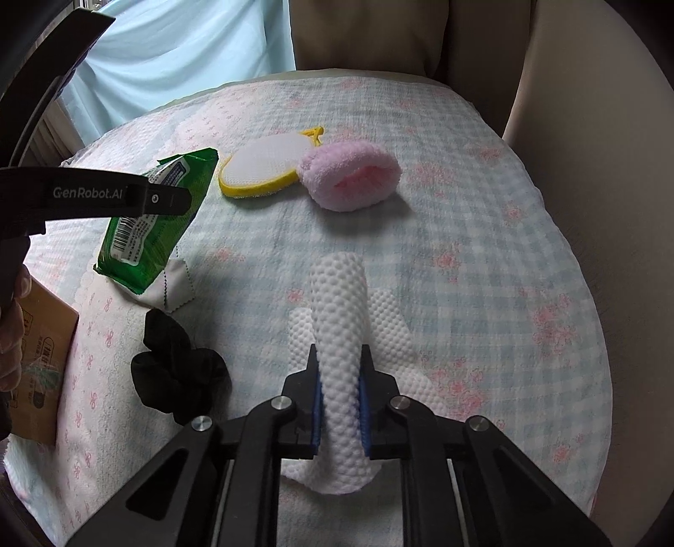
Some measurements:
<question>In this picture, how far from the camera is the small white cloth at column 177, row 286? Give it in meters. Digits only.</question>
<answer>0.181</answer>
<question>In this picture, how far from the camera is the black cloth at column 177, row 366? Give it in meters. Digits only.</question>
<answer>0.115</answer>
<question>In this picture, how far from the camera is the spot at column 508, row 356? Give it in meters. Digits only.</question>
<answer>0.137</answer>
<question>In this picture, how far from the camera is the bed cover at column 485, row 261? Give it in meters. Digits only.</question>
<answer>0.172</answer>
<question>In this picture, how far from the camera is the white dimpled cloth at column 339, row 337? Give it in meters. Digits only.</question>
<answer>0.098</answer>
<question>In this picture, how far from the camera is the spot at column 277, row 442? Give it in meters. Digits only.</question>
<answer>0.065</answer>
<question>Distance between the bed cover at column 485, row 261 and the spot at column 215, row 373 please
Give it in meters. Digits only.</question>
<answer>0.200</answer>
